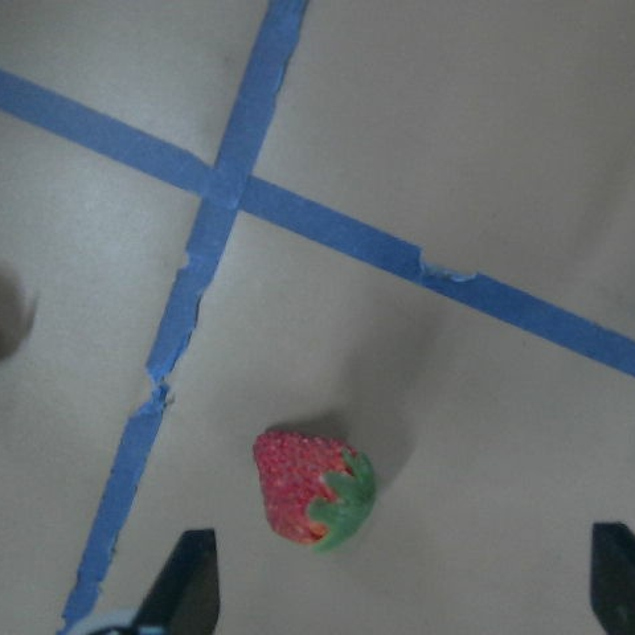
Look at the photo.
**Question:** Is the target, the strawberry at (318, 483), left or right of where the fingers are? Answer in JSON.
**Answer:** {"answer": "left"}

